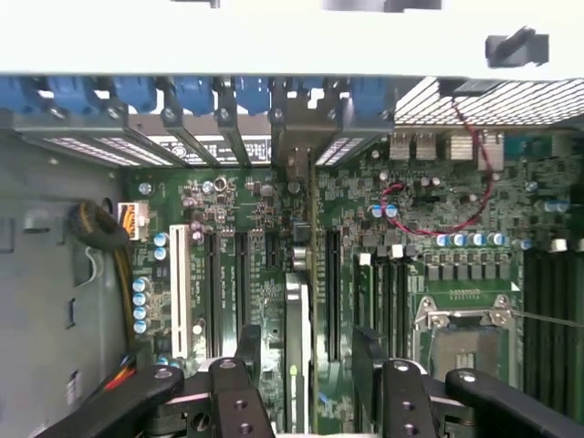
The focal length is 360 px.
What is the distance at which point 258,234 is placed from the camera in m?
0.24

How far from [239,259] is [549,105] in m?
0.19

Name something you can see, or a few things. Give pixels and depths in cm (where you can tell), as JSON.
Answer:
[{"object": "gpu", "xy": [313, 301]}, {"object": "bare processor socket", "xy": [465, 319], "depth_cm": 25.2}]

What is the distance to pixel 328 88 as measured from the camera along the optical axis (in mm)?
135

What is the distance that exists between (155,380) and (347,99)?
11.4 cm

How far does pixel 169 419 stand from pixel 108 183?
17.7cm

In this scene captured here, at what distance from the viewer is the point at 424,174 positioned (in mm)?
249

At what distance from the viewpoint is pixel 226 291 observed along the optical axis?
0.24m

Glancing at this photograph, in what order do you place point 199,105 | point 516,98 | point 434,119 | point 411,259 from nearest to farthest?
point 199,105, point 516,98, point 434,119, point 411,259

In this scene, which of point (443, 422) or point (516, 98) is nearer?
point (443, 422)

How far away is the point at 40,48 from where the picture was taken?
9.1 cm

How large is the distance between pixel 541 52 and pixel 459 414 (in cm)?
10.2

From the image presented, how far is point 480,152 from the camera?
8.76 inches

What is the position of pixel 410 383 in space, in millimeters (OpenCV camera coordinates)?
(31, 42, 93)

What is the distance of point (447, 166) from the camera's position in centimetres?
25.0

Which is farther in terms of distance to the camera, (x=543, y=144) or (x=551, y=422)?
(x=543, y=144)

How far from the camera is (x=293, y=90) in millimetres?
134

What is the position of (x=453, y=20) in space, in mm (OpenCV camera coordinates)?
(45, -56, 98)
